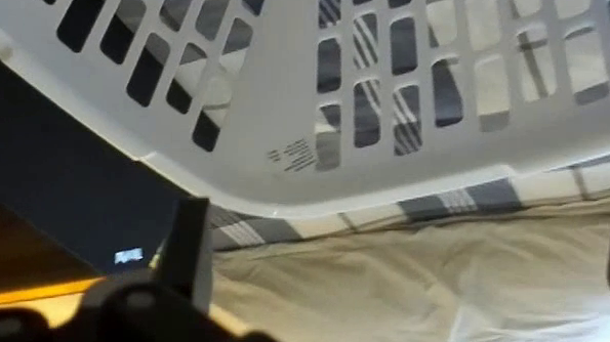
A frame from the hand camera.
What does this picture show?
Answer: A white plastic laundry-style basket with slotted sides rests on plaid fabric, with plain beige cloth beside it.
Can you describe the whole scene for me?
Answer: A white plastic basket with rows of slots fills the upper part of the view, sitting on plaid fabric. Wrinkled beige cloth lies along the bottom right, while a dark surface is on the left. Part of a black gripper pokes in at the lower left.
Can you tell how far pixel (464,224) is from the camera (centimetres)? Write numbers in words.
Answer: one hundred six centimetres
At what distance from the camera does pixel (346,73) appear (centimetres)? Write numbers in words.
Answer: sixty-one centimetres
Is the basket at (272,190) less than 70 centimetres from the camera?
Answer: yes
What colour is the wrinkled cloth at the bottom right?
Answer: It is beige.
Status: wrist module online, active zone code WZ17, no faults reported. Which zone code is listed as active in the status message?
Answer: The active zone code is WZ17.
